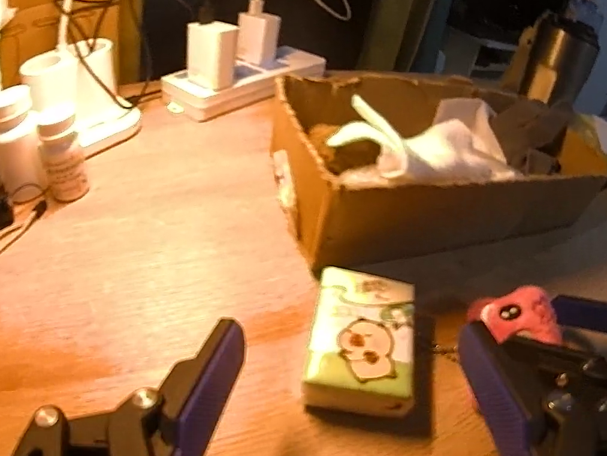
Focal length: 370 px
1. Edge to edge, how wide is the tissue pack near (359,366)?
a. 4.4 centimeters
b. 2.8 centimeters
a
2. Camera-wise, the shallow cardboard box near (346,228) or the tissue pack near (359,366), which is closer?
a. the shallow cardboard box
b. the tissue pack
b
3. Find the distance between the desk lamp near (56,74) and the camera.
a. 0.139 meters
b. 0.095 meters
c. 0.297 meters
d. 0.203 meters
d
